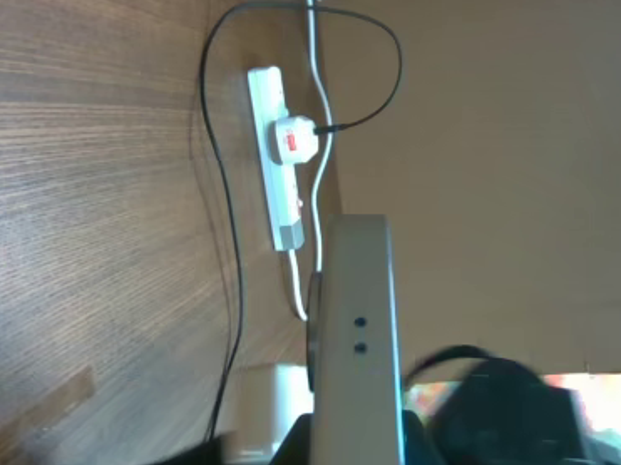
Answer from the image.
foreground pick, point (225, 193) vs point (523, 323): Point (225, 193)
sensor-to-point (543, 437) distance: 22.0 centimetres
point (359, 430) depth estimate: 7.3 centimetres
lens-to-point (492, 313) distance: 99.1 centimetres
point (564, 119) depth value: 90.0 centimetres
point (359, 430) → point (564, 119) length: 95.8 centimetres
